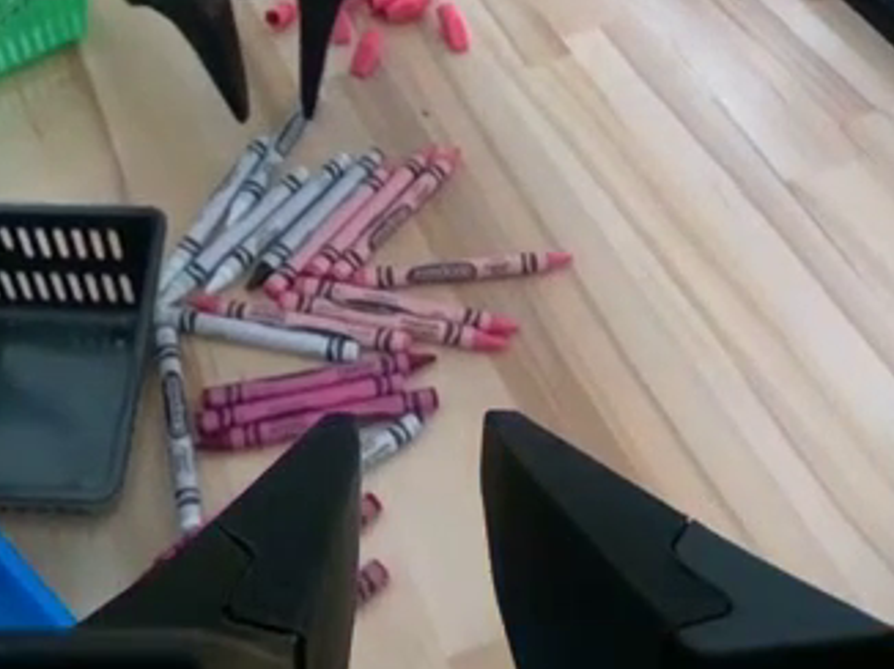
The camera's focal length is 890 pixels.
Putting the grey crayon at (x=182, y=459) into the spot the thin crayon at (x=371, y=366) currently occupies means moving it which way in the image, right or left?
right

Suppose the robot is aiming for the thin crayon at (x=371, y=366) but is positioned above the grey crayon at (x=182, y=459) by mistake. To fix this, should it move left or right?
right

